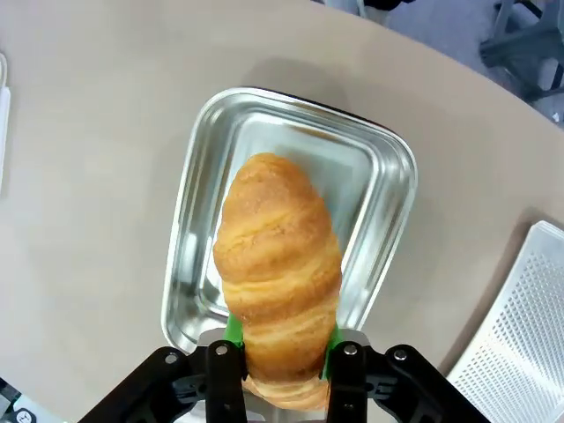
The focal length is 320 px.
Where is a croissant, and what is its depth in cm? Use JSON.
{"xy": [277, 256], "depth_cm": 10.3}
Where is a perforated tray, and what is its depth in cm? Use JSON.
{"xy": [508, 372], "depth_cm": 26.6}
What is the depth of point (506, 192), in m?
0.215
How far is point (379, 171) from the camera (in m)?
0.210
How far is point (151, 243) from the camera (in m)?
0.247
